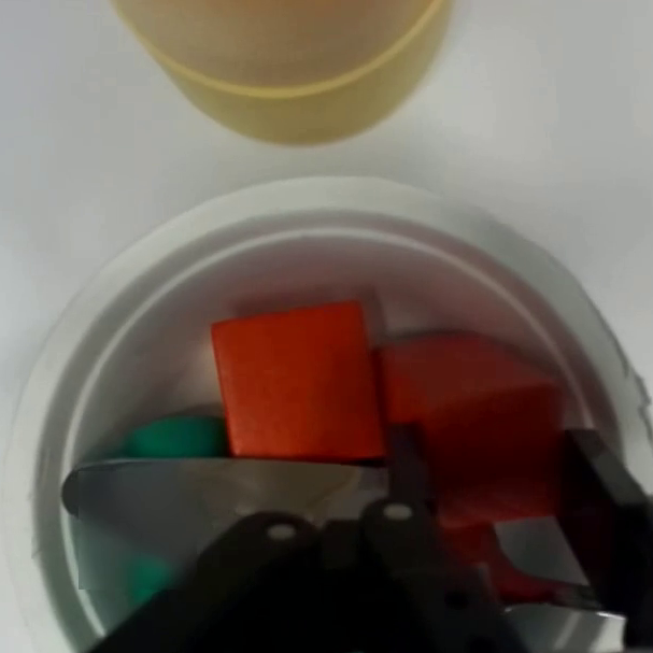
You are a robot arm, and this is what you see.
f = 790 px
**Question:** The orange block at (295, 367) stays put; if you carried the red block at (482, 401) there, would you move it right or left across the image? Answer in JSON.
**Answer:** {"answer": "left"}

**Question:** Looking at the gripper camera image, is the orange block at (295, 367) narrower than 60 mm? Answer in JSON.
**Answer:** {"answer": true}

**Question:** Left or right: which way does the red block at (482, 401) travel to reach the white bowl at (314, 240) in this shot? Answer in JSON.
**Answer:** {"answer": "left"}

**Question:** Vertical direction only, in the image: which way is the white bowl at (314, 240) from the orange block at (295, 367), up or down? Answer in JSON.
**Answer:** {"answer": "up"}

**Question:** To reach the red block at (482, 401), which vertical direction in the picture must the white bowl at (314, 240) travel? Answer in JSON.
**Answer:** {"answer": "down"}

